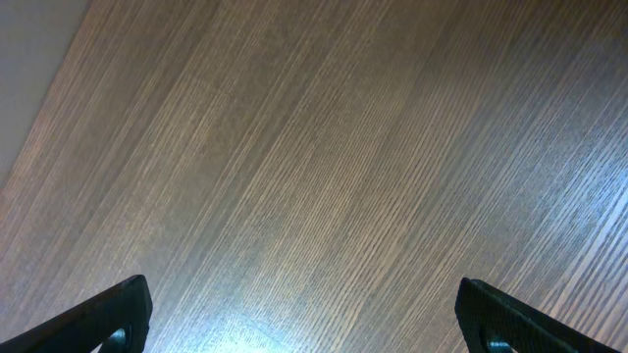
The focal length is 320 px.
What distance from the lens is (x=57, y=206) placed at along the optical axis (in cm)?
33.0

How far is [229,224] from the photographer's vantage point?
0.293 m

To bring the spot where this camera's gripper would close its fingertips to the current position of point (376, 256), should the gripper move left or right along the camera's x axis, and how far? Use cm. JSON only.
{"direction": "right", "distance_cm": 5.5}

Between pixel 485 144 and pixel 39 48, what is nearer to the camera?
pixel 485 144

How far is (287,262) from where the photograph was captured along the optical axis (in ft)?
0.922

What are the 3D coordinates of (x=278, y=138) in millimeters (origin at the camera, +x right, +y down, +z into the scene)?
(-30, -33, 290)

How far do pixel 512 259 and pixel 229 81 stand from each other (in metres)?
0.288

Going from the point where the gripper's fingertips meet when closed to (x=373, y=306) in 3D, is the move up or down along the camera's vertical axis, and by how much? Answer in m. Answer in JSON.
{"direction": "down", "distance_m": 0.075}

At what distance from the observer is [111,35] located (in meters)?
0.331

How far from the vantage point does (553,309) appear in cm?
24.1

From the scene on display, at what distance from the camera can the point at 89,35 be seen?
33.6cm

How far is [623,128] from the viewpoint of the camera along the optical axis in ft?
0.787

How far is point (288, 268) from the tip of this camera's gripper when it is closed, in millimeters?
193

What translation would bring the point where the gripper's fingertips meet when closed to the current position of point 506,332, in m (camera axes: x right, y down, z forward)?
(0.046, 0.002, -0.021)

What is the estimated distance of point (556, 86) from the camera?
0.820 ft

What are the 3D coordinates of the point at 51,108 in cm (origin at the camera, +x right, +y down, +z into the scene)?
(-27.9, -7.2, 33.9)

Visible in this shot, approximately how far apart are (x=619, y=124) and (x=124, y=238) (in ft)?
1.437

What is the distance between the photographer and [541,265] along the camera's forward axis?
9.61 inches

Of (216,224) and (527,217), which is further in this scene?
(216,224)

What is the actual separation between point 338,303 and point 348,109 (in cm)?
16.8

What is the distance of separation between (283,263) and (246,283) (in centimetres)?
3.9

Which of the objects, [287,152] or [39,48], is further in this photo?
[39,48]

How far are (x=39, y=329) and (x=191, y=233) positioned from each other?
9.75 inches

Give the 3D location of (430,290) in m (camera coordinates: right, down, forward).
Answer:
(0.097, 0.094, 0.258)

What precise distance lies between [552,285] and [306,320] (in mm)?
196
